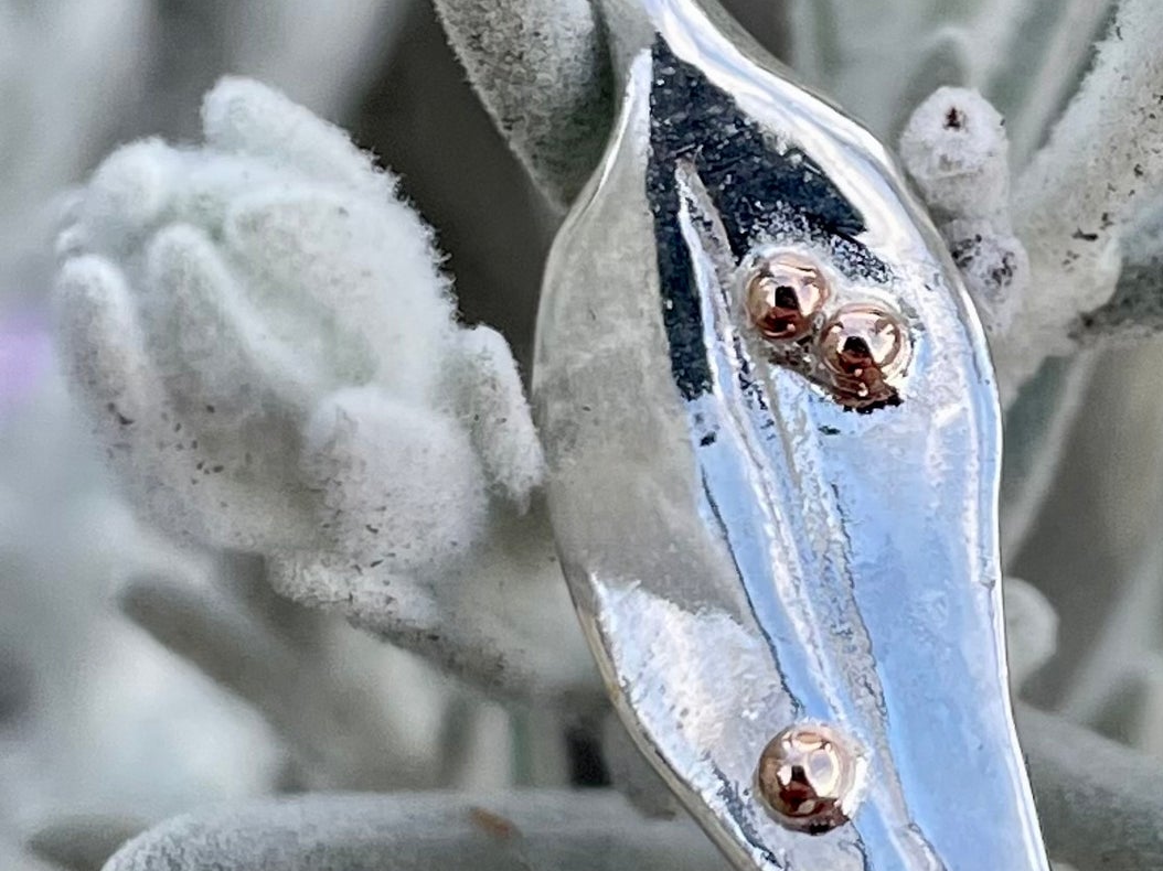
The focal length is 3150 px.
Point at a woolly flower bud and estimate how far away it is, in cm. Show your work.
Position in the image: (303, 382)
Endpoints: (126, 148), (525, 684)
Span in the image = sqrt((525 - 126)^2 + (684 - 148)^2) = 668 px
Physical span ≈ 1.6 cm
Depth = focal length * physical span / span in the image = 3150 * 1.6 / 668 = 7.5 cm
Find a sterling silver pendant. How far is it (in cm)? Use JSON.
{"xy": [807, 528], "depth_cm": 7.3}
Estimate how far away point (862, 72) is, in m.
0.094
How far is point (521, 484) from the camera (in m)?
0.079
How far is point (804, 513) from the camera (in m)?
0.073
